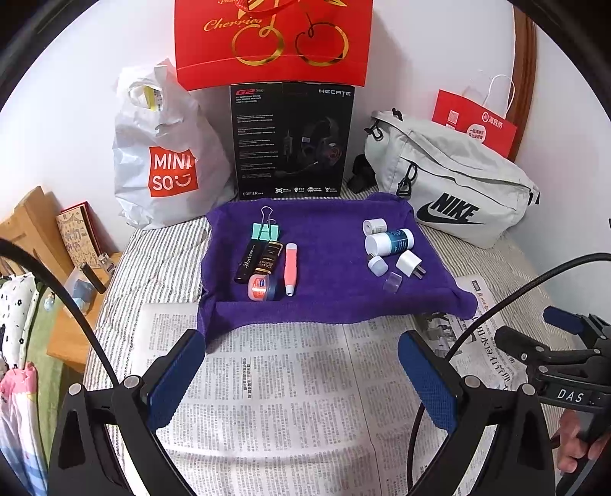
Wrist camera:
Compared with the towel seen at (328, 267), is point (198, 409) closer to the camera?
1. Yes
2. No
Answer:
1
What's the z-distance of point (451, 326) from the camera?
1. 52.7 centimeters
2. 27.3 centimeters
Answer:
2
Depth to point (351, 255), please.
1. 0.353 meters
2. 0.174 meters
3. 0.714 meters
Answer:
1
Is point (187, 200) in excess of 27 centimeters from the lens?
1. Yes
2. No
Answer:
1
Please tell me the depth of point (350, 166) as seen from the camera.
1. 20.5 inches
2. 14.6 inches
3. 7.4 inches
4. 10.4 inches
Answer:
1
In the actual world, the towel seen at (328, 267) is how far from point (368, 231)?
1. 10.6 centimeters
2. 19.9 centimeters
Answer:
1
